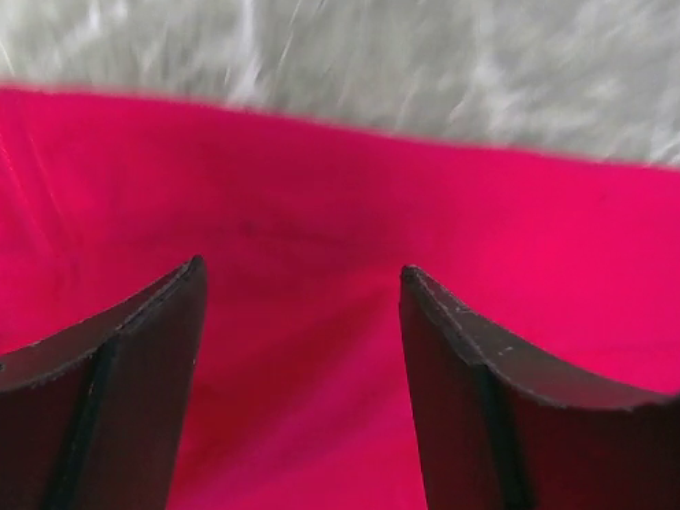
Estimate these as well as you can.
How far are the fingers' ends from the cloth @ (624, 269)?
220 mm
